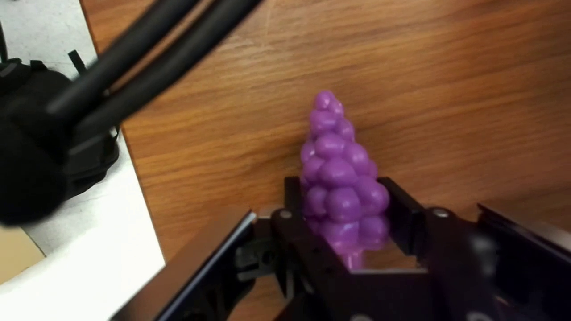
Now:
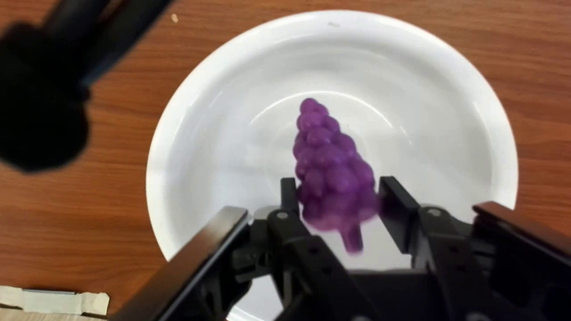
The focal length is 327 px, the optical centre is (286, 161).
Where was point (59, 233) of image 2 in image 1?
hidden
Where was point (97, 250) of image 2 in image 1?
hidden
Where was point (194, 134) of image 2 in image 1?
out of view
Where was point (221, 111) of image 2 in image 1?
out of view
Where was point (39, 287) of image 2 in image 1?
out of view
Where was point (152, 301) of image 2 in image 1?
on the gripper
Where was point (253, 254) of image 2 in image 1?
on the gripper
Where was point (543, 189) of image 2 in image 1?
out of view
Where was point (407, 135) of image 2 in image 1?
out of view
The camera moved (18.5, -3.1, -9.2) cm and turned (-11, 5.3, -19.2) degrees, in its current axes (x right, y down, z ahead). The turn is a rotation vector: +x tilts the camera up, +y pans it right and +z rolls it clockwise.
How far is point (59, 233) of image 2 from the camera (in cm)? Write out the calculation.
Match in image 1: hidden, so can't triangulate
Depth ≈ 29.1 cm
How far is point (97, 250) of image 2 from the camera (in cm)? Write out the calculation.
Match in image 1: hidden, so can't triangulate
Depth ≈ 29.6 cm
